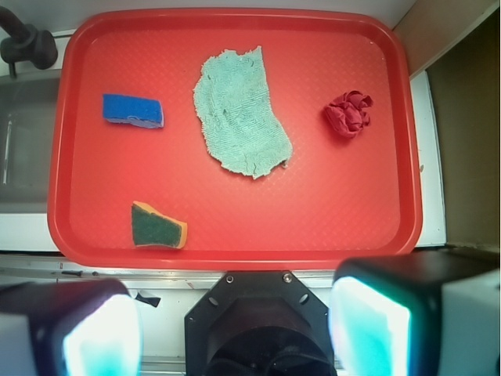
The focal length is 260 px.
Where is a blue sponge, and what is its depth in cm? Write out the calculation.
Location: (132, 110)
Edge pixels: (131, 125), (135, 96)
Size in pixels = √((135 − 131)² + (125 − 96)²) = 29 px
Real size ≈ 3.1 cm
Depth = focal length × real size / size in pixels = 260 × 3.1 / 29 = 27.8 cm
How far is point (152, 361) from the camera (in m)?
0.270
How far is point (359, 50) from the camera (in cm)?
30.1
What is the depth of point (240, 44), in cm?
29.9
